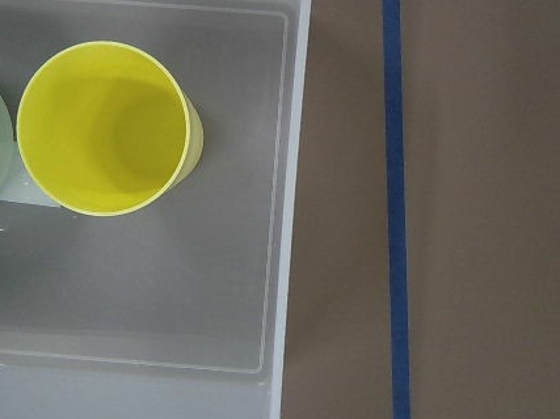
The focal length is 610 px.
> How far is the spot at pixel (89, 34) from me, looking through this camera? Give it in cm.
35.3 centimeters
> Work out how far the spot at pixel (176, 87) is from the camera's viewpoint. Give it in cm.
26.9 centimeters
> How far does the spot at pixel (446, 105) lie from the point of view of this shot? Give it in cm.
34.1 centimeters
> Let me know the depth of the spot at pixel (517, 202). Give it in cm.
34.2 centimeters
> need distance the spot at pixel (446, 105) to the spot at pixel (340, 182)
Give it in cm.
7.5 centimeters
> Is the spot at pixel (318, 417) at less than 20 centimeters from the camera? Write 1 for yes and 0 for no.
0
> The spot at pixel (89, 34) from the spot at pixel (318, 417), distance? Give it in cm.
25.7 centimeters
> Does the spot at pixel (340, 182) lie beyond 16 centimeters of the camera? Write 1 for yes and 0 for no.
1
